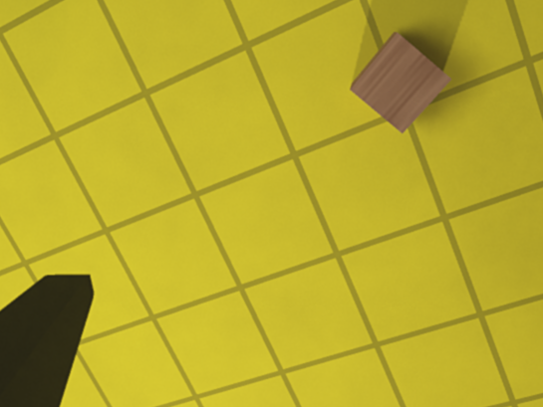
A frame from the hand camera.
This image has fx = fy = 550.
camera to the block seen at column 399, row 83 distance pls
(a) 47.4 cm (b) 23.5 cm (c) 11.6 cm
b
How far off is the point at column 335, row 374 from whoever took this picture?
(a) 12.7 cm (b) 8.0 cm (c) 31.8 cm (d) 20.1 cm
c
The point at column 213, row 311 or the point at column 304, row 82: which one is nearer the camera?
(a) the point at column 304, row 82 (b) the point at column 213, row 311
a
